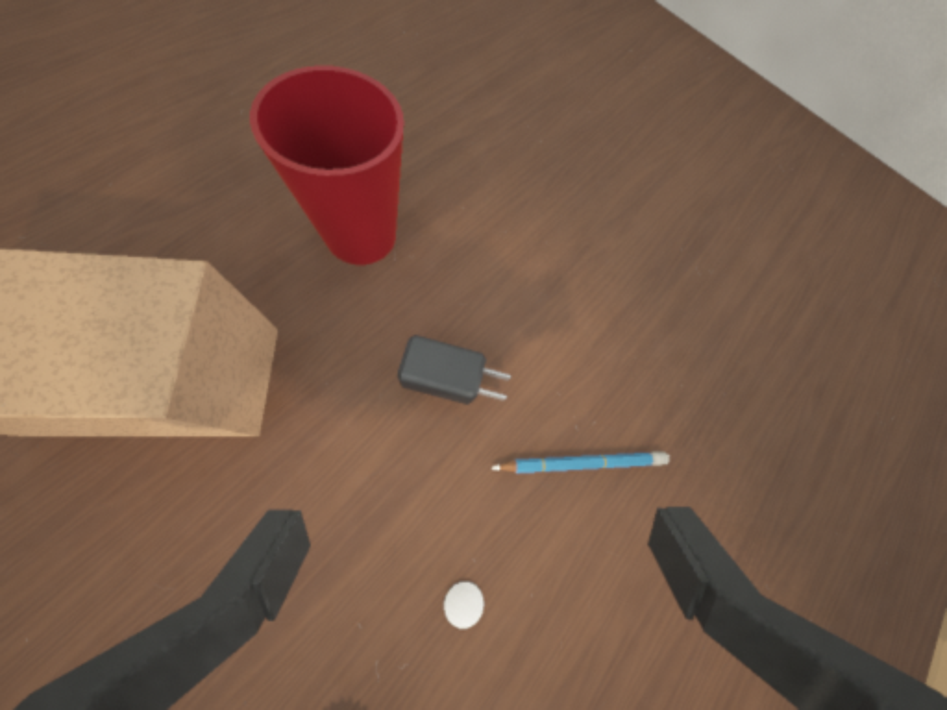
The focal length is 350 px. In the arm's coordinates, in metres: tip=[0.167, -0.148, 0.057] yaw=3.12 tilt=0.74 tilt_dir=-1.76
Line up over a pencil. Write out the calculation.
Pencil: pixel (585, 463)
Spot straight below the gripper: (452, 499)
Offset right in the picture: about 0.078 m
Offset up in the picture: about 0.020 m
Picture right, in the arm's axes = (cos(yaw), sin(yaw)) = (cos(3.12), sin(3.12)) = (-1.000, 0.022)
Picture up, in the arm's axes = (-sin(yaw), cos(yaw)) = (-0.022, -1.000)
Move = offset right * picture right + offset up * picture up = 0.078 * (-1.000, 0.022) + 0.020 * (-0.022, -1.000) = (-0.078, -0.018) m
Target = tip + move = (0.167, -0.148) + (-0.078, -0.018) = (0.089, -0.166) m
Length of the move = sqrt((-0.078)^2 + (-0.018)^2) = 0.080 m
Lined up before moving (within 0.02 m)? 0.080 >= 0.02, so no
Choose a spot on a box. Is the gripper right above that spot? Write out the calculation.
Box: pixel (128, 348)
Spot straight below the gripper: (452, 499)
Offset right in the picture: about -0.124 m
Offset up in the picture: about 0.059 m
Picture right, in the arm's axes = (cos(yaw), sin(yaw)) = (cos(3.12), sin(3.12)) = (-1.000, 0.022)
Picture up, in the arm's axes = (-sin(yaw), cos(yaw)) = (-0.022, -1.000)
Move = offset right * picture right + offset up * picture up = -0.124 * (-1.000, 0.022) + 0.059 * (-0.022, -1.000) = (0.123, -0.062) m
Target = tip + move = (0.167, -0.148) + (0.123, -0.062) = (0.290, -0.210) m
Length of the move = sqrt(0.123^2 + (-0.062)^2) = 0.138 m
Lined up (within 0.02 m)? 0.138 >= 0.02, so no
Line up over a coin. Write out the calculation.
Coin: pixel (463, 603)
Spot straight below the gripper: (452, 499)
Offset right in the picture: about 0.006 m
Offset up in the picture: about -0.049 m
Picture right, in the arm's axes = (cos(yaw), sin(yaw)) = (cos(3.12), sin(3.12)) = (-1.000, 0.022)
Picture up, in the arm's axes = (-sin(yaw), cos(yaw)) = (-0.022, -1.000)
Move = offset right * picture right + offset up * picture up = 0.006 * (-1.000, 0.022) + (-0.049) * (-0.022, -1.000) = (-0.005, 0.049) m
Target = tip + move = (0.167, -0.148) + (-0.005, 0.049) = (0.162, -0.099) m
Length of the move = sqrt((-0.005)^2 + 0.049^2) = 0.049 m
Lined up before moving (within 0.02 m)? 0.049 >= 0.02, so no
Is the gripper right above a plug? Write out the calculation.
Plug: pixel (444, 370)
Spot straight below the gripper: (452, 499)
Offset right in the picture: about -0.006 m
Offset up in the picture: about 0.068 m
Picture right, in the arm's axes = (cos(yaw), sin(yaw)) = (cos(3.12), sin(3.12)) = (-1.000, 0.022)
Picture up, in the arm's axes = (-sin(yaw), cos(yaw)) = (-0.022, -1.000)
Move = offset right * picture right + offset up * picture up = -0.006 * (-1.000, 0.022) + 0.068 * (-0.022, -1.000) = (0.005, -0.068) m
Target = tip + move = (0.167, -0.148) + (0.005, -0.068) = (0.172, -0.216) m
Length of the move = sqrt(0.005^2 + (-0.068)^2) = 0.068 m
Lined up (within 0.02 m)? 0.068 >= 0.02, so no
